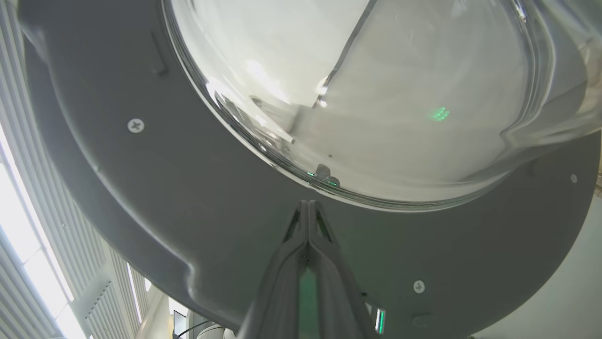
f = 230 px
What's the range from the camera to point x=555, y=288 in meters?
0.361 metres

